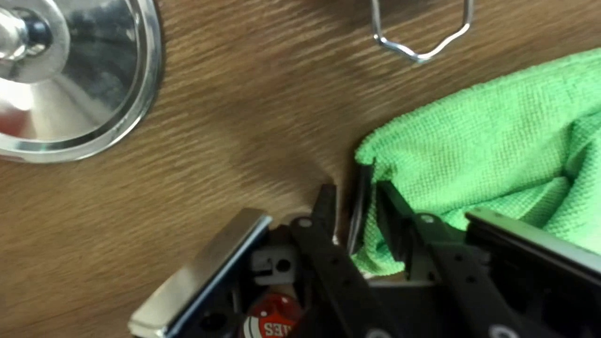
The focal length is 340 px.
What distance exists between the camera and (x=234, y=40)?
0.462ft

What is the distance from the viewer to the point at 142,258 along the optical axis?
0.173 metres

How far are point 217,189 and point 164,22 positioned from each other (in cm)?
7.4

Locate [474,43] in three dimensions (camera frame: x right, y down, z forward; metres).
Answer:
(0.078, -0.057, 0.155)

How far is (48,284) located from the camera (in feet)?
0.560

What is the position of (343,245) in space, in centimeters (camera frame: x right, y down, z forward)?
(1.3, 2.3, 10.4)

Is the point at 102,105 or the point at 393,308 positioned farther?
the point at 102,105

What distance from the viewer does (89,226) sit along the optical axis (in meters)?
0.162

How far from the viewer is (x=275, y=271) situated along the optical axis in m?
0.105

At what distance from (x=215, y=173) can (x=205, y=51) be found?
5.4 cm

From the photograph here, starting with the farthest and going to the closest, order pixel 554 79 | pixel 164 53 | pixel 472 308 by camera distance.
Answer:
pixel 554 79, pixel 164 53, pixel 472 308

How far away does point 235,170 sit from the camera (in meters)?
0.162

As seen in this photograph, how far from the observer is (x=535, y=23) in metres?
0.156

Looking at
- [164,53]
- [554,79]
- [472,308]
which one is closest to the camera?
[472,308]

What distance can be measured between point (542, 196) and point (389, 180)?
7.8cm

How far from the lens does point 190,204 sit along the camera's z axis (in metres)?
0.166

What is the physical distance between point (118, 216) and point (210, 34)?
0.310 feet

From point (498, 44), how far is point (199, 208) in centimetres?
15.9

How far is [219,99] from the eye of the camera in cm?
14.9

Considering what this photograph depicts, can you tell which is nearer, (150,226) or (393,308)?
(393,308)

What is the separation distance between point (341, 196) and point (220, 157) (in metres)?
0.059

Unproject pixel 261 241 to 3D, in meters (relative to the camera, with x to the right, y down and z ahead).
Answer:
(-0.013, 0.024, 0.114)

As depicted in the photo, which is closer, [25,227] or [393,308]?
[393,308]
